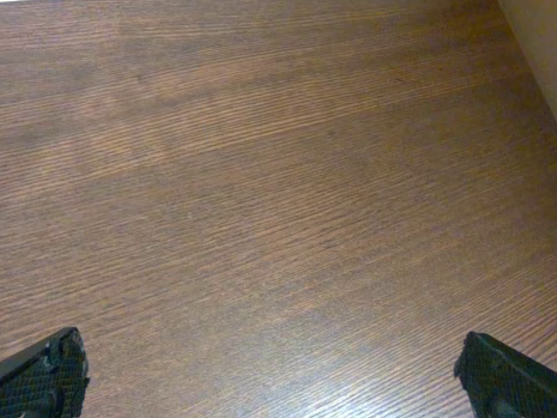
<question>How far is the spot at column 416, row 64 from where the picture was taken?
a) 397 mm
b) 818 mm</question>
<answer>a) 397 mm</answer>
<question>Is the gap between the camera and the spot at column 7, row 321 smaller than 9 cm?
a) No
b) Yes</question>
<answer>a) No</answer>
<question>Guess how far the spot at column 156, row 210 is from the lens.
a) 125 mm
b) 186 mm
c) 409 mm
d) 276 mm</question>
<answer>d) 276 mm</answer>
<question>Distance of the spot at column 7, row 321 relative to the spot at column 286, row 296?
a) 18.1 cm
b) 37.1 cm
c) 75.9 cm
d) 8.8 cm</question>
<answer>a) 18.1 cm</answer>
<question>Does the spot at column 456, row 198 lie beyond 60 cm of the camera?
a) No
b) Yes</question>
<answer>a) No</answer>
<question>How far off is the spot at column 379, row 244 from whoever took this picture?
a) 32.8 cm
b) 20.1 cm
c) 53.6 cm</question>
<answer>a) 32.8 cm</answer>
